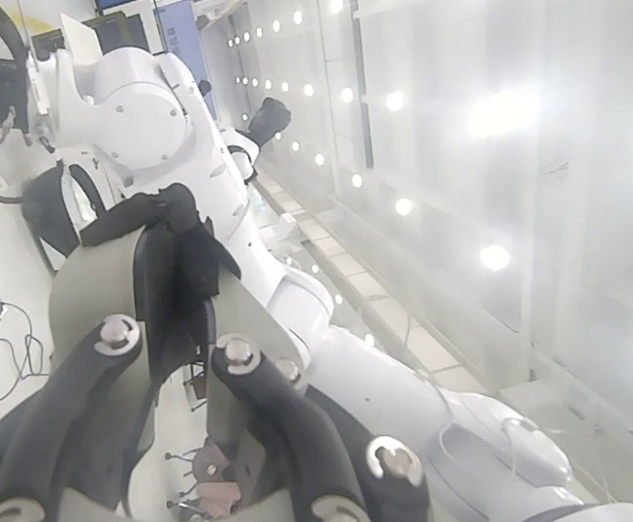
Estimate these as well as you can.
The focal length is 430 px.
What's farther from the viewpoint: the surface at x=522, y=499 or the surface at x=206, y=138?
Options: the surface at x=206, y=138 | the surface at x=522, y=499
Answer: the surface at x=522, y=499
Give me the depth of the surface at x=550, y=269.
Options: 6.3 feet | 11.2 feet | 19.7 feet | 3.6 feet
Answer: 19.7 feet
Camera distance of the surface at x=29, y=259?
Options: 19.5 feet | 6.2 feet | 3.5 feet | 11.0 feet
Answer: 6.2 feet
closest to cam between the surface at x=537, y=473 and the surface at x=347, y=229?
Options: the surface at x=537, y=473 | the surface at x=347, y=229
Answer: the surface at x=537, y=473
For this image, determine the depth of the surface at x=564, y=20.
Options: 10.4 feet | 25.8 feet | 40.8 feet | 16.4 feet
Answer: 16.4 feet
